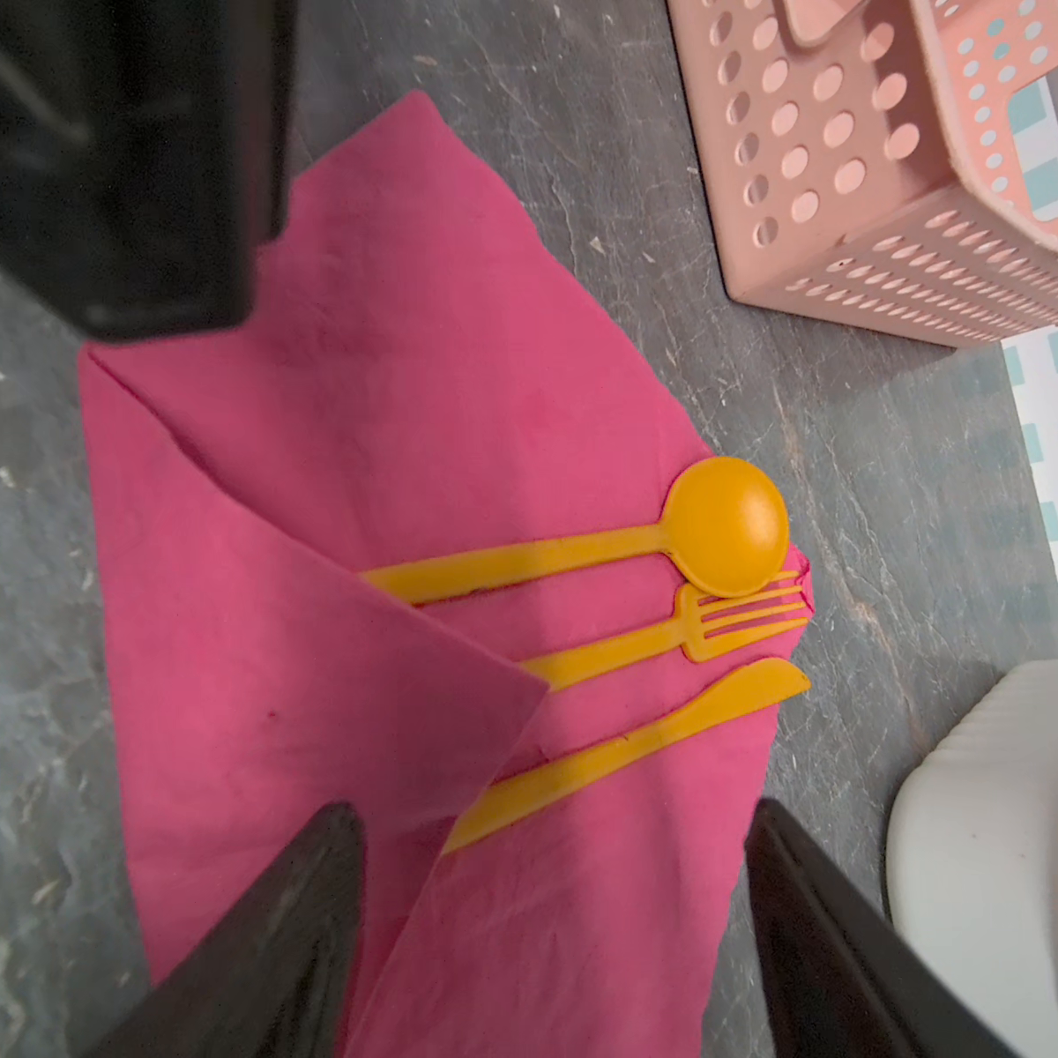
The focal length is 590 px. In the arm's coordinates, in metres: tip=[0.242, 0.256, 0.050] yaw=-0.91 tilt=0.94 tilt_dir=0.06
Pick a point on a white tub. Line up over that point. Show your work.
White tub: pixel (1048, 869)
Where the gripper would land: (431, 805)
Offset right in the picture ≈ 0.183 m
Offset up in the picture ≈ -0.031 m
Picture right, in the arm's axes = (cos(yaw), sin(yaw)) = (cos(-0.91), sin(-0.91)) = (0.614, -0.790)
Picture up, in the arm's axes = (-sin(yaw), cos(yaw)) = (0.790, 0.614)
Move = offset right × picture right + offset up × picture up = 0.183 × (0.614, -0.790) + (-0.031) × (0.790, 0.614) = (0.088, -0.164) m
New position = tip + move = (0.242, 0.256) + (0.088, -0.164) = (0.330, 0.092) m
Distance to move = √(0.088² + (-0.164)²) = 0.186 m
Lined up before moving (within 0.02 m)? 0.186 ≥ 0.02, so no
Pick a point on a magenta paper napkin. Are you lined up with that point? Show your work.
Magenta paper napkin: pixel (288, 438)
Where the gripper would land: (431, 805)
Offset right in the picture ≈ -0.036 m
Offset up in the picture ≈ 0.068 m
Picture right, in the arm's axes = (cos(yaw), sin(yaw)) = (cos(-0.91), sin(-0.91)) = (0.614, -0.790)
Picture up, in the arm's axes = (-sin(yaw), cos(yaw)) = (0.790, 0.614)
Move = offset right × picture right + offset up × picture up = -0.036 × (0.614, -0.790) + 0.068 × (0.790, 0.614) = (0.032, 0.070) m
New position = tip + move = (0.242, 0.256) + (0.032, 0.070) = (0.274, 0.326) m
Distance to move = √(0.032² + 0.070²) = 0.077 m
Lined up (within 0.02 m)? 0.077 ≥ 0.02, so no
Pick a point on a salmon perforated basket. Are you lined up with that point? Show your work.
Salmon perforated basket: pixel (901, 231)
Where the gripper would land: (431, 805)
Offset right in the picture ≈ 0.122 m
Offset up in the picture ≈ 0.150 m
Picture right, in the arm's axes = (cos(yaw), sin(yaw)) = (cos(-0.91), sin(-0.91)) = (0.614, -0.790)
Picture up, in the arm's axes = (-sin(yaw), cos(yaw)) = (0.790, 0.614)
Move = offset right × picture right + offset up × picture up = 0.122 × (0.614, -0.790) + 0.150 × (0.790, 0.614) = (0.193, -0.004) m
New position = tip + move = (0.242, 0.256) + (0.193, -0.004) = (0.435, 0.252) m
Distance to move = √(0.193² + (-0.004)²) = 0.193 m
Lined up (within 0.02 m)? 0.193 ≥ 0.02, so no
